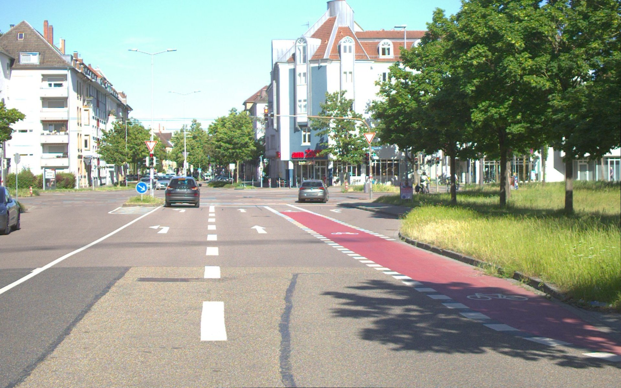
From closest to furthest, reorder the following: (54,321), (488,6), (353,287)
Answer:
(54,321)
(353,287)
(488,6)

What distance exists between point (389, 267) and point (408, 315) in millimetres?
7099

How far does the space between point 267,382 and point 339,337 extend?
2578 millimetres

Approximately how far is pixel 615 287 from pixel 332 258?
890cm

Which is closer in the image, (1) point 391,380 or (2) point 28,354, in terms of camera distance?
(1) point 391,380

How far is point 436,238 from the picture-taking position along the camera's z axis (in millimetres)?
25912

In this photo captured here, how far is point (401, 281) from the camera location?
16.7m

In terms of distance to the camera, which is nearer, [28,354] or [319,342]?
[28,354]

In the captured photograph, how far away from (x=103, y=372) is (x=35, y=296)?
5.88 m

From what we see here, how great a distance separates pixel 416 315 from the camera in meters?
12.5

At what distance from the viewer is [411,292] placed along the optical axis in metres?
15.0

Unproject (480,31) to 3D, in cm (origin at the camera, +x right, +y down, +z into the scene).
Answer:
(564, -516, 3633)

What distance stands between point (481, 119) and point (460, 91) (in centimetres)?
143

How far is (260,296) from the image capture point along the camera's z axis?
14522mm

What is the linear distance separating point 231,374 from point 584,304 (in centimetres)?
643

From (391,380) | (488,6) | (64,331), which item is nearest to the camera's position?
(391,380)

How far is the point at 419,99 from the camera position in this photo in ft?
171

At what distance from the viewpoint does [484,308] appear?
13.2 m

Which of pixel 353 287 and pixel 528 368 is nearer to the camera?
pixel 528 368

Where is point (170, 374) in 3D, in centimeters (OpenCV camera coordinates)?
(-107, 143, 864)

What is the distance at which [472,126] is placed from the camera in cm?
4286

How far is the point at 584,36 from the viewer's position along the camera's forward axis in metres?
34.6

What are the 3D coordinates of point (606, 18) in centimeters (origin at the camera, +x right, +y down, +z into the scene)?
(743, -425, 2758)
